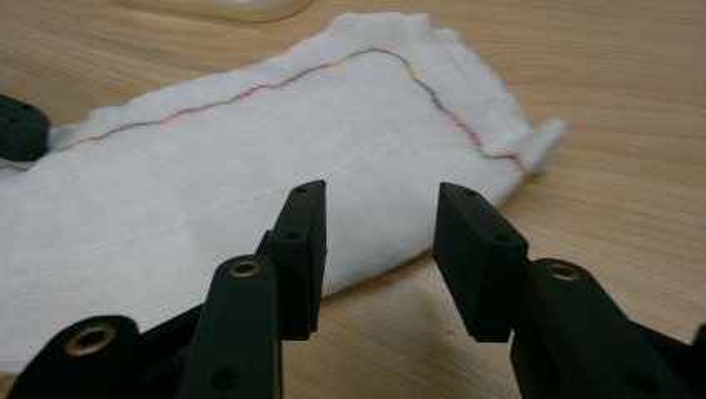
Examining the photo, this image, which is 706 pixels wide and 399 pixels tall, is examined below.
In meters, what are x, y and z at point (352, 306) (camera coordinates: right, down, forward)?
(0.000, 0.037, 0.125)

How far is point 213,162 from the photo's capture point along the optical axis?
159mm

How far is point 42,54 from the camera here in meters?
0.249

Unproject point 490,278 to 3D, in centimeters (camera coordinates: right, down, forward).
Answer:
(2.8, 1.6, 7.3)

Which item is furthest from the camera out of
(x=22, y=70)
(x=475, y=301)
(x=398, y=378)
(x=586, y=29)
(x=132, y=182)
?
(x=22, y=70)

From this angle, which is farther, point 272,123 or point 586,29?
point 586,29

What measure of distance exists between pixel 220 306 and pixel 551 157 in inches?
5.73

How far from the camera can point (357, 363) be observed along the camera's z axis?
0.374ft

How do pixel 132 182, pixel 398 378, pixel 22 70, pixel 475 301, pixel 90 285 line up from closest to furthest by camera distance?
pixel 475 301
pixel 398 378
pixel 90 285
pixel 132 182
pixel 22 70

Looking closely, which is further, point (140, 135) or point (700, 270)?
point (140, 135)

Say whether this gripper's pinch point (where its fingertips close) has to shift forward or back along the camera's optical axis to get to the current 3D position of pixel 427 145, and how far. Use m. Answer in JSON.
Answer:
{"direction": "forward", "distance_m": 0.040}

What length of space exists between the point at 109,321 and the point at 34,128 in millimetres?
164

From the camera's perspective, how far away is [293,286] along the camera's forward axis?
7.2cm

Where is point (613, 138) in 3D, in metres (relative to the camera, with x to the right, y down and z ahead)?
(0.112, -0.026, 0.155)

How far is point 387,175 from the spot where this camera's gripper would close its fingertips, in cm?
3.6

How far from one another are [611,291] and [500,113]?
0.273ft

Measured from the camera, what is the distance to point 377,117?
0.542 ft

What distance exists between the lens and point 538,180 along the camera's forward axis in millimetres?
146

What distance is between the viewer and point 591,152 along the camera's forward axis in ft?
0.497

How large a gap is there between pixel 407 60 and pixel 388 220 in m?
0.104

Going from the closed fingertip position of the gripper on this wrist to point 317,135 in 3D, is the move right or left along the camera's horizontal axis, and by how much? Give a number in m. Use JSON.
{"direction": "left", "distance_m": 0.025}

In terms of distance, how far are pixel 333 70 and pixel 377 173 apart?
7.6cm

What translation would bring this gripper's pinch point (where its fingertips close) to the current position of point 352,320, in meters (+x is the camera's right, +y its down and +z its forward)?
(-0.009, 0.034, 0.010)

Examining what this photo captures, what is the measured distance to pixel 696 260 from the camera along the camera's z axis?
12.1cm

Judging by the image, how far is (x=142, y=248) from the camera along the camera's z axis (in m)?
0.138

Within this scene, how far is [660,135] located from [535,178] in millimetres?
60

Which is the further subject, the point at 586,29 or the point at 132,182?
the point at 586,29
